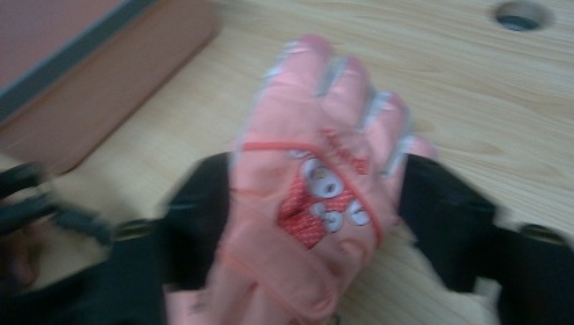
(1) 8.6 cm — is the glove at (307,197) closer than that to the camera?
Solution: No.
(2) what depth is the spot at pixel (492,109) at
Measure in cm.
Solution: 23.7 cm.
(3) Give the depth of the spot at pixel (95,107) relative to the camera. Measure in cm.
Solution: 26.0 cm.
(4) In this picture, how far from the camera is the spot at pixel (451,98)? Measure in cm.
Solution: 24.8 cm.
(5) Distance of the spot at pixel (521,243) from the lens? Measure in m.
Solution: 0.061 m.
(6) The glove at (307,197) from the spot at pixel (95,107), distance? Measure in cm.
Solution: 22.8 cm.
